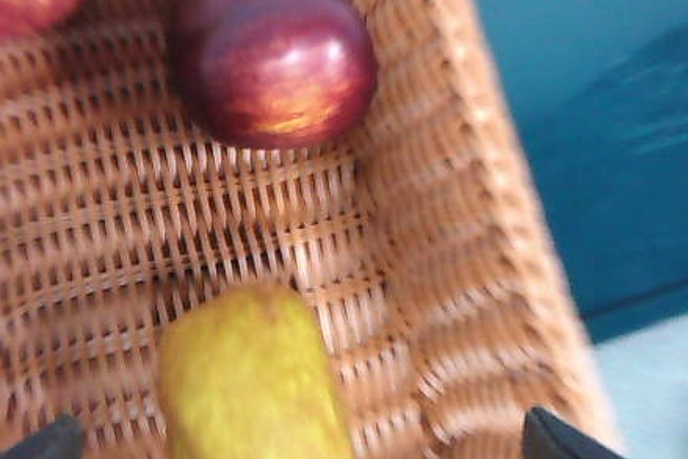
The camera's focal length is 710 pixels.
- Looking at the picture, is the yellowish-brown fruit at (254, 415) to the right or to the left of the fingertips?
- Left.
- When the dark red apple is moved to the yellowish-brown fruit at (254, 415), is the motion up or down in the image?
- Down.
